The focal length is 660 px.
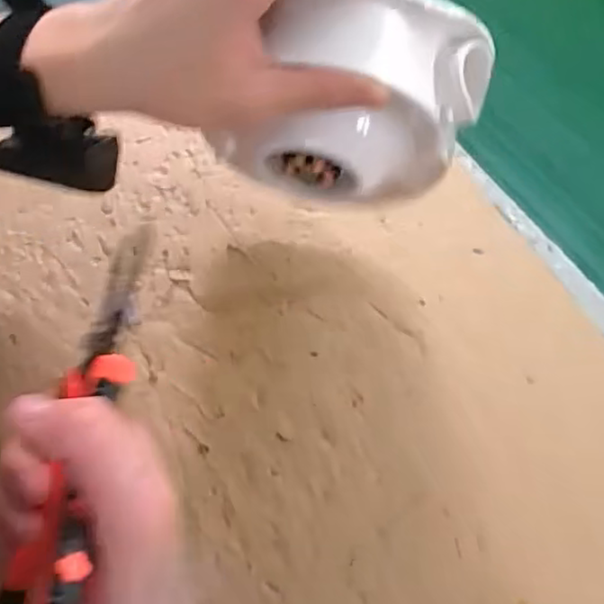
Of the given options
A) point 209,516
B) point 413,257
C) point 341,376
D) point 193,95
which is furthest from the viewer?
point 413,257

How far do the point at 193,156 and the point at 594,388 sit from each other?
274mm

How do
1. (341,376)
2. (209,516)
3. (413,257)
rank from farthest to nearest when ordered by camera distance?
(413,257) → (341,376) → (209,516)

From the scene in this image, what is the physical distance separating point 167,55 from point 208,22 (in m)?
0.023

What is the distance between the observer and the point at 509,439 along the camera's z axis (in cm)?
39.2

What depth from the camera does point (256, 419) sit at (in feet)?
1.223

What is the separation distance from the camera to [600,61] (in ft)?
2.002

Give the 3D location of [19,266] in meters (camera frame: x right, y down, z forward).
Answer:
(-0.177, -0.022, 0.386)

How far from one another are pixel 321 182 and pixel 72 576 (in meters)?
0.210

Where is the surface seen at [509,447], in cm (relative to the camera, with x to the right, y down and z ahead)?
(9.9, 6.7, 38.9)

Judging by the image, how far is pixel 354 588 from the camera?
34.6cm

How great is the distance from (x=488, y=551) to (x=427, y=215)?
195 millimetres

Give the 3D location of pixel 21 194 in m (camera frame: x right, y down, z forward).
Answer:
(-0.190, -0.072, 0.409)

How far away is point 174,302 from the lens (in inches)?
15.63

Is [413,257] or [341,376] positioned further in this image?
[413,257]

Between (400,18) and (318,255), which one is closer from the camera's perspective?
(400,18)

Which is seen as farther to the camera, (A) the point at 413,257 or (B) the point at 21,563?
(A) the point at 413,257

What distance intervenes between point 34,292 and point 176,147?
14.6cm

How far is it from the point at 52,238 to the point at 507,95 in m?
0.387

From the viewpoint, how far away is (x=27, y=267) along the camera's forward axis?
387 millimetres

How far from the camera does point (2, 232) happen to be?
0.393 m

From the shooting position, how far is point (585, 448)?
39.8cm

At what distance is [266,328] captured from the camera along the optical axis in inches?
15.74
